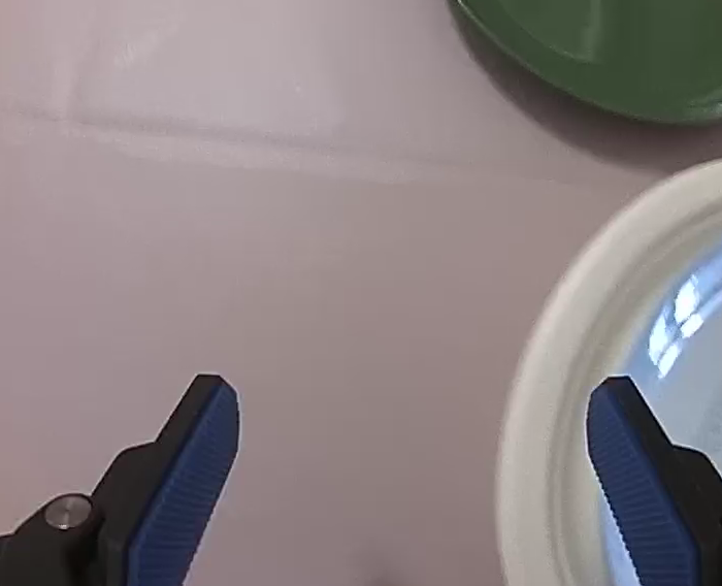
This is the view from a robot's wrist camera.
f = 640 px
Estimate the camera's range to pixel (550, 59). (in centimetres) approx. 21.8 cm
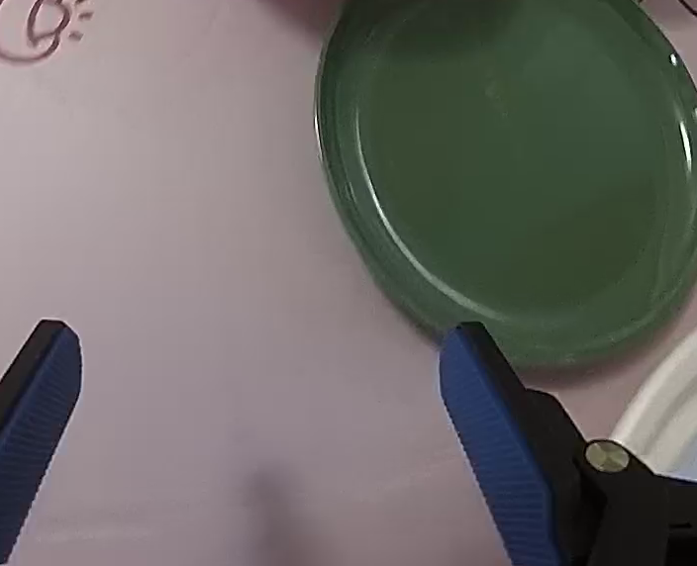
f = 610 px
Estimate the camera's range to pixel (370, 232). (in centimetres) approx. 20.2 cm
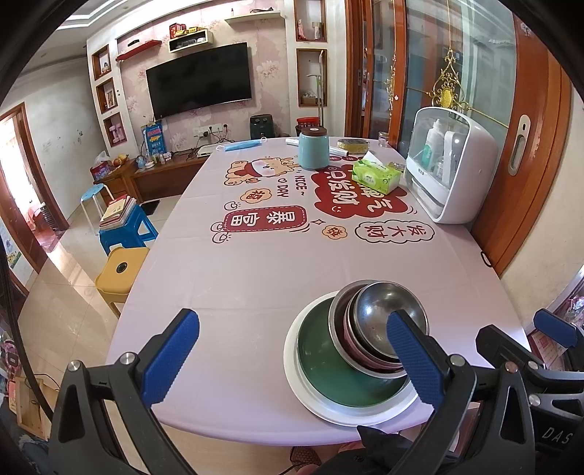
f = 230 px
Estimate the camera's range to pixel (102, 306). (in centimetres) approx. 119.7 cm
